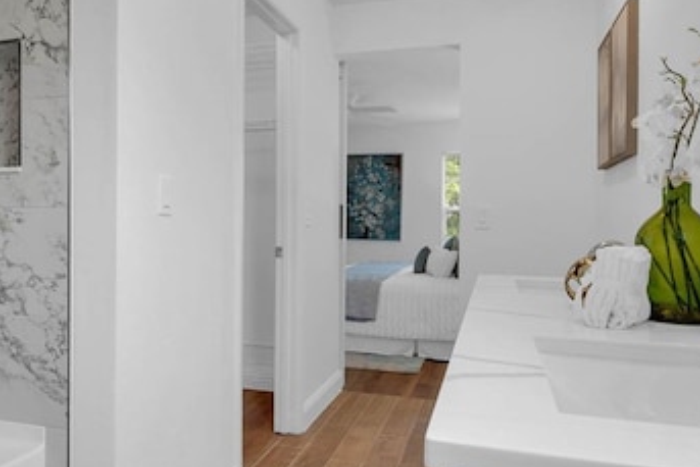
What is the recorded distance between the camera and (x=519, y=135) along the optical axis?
327 centimetres

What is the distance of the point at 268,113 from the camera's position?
3.74m

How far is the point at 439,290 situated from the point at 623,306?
321 cm

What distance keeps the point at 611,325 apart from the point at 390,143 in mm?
6612

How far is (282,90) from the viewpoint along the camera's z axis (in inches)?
114

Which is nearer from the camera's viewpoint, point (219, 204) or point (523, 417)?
point (523, 417)

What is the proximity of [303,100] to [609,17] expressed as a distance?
1.54 m

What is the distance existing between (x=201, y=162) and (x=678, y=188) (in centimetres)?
140

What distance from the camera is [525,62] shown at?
3248 mm

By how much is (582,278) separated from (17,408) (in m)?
1.53

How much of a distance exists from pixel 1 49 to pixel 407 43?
2.28 m

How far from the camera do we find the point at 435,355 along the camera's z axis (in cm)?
437

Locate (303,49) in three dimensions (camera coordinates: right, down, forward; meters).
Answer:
(-0.25, -0.95, 2.93)

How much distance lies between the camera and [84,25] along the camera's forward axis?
58.9 inches

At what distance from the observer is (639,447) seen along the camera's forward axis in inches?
20.9

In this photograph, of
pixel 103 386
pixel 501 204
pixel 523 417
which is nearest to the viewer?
pixel 523 417

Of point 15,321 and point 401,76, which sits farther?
point 401,76

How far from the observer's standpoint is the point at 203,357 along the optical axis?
1963 mm

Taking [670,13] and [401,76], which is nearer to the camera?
[670,13]

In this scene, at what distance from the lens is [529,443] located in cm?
54

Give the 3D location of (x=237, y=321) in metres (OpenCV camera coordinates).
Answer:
(-0.44, 0.34, 2.23)

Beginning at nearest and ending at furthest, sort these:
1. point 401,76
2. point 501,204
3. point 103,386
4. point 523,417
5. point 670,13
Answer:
point 523,417 < point 103,386 < point 670,13 < point 501,204 < point 401,76

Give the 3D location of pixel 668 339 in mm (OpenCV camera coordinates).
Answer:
(572, 191, 1047)
